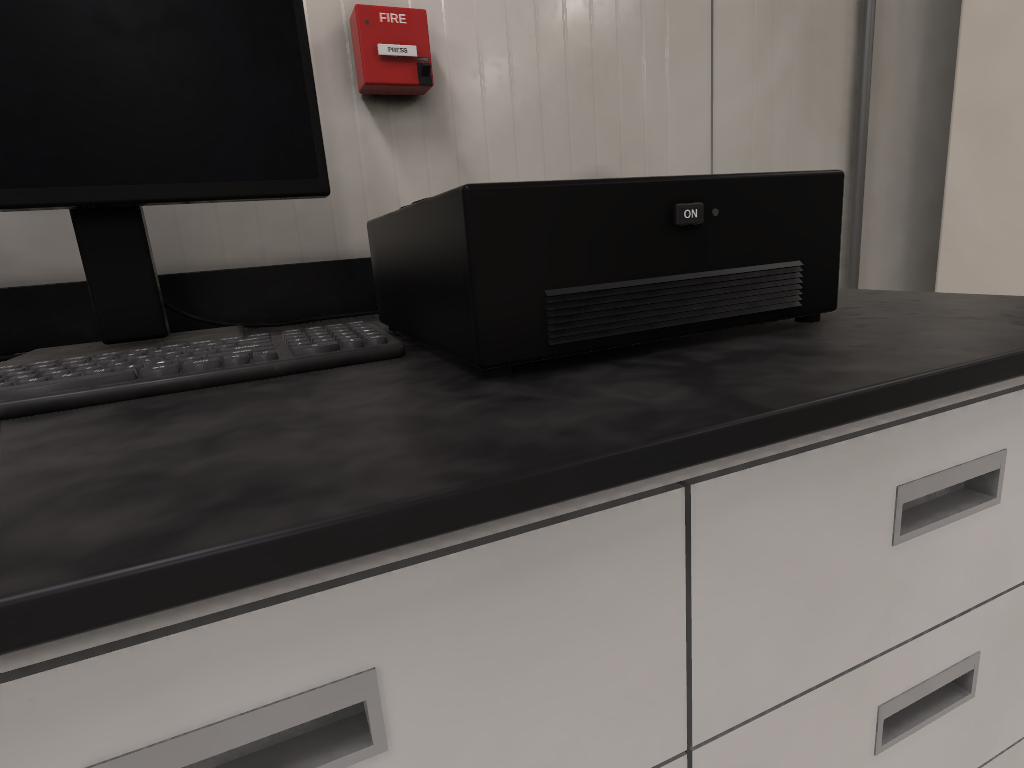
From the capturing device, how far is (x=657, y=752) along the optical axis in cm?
34.0

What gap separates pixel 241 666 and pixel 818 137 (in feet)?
5.023

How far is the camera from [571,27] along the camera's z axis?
1051 mm

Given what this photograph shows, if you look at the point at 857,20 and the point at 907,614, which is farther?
the point at 857,20

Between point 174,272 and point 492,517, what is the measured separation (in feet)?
2.749

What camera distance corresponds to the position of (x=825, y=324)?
527mm

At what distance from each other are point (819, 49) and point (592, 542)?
4.738 feet

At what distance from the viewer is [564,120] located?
107.9cm

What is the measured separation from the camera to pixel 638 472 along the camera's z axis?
0.270m

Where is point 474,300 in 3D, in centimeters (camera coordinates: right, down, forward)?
(-2.6, -5.7, 39.8)

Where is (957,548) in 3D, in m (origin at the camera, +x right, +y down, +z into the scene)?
(0.331, 0.122, 0.430)

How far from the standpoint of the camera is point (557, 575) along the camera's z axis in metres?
0.287

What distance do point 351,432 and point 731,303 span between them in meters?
0.331

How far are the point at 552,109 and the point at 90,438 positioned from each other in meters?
0.955

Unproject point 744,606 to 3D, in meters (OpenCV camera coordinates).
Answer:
(0.140, 0.134, 0.347)

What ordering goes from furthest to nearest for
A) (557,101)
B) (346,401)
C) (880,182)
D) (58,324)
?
(880,182) > (557,101) > (58,324) > (346,401)

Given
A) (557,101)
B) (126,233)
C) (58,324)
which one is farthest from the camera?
(557,101)

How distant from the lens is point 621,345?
452 millimetres

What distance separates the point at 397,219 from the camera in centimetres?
55.7

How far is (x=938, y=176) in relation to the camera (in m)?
1.524

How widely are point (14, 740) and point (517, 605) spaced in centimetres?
19.5

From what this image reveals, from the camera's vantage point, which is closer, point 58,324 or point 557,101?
point 58,324

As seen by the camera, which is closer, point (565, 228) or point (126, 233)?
point (565, 228)
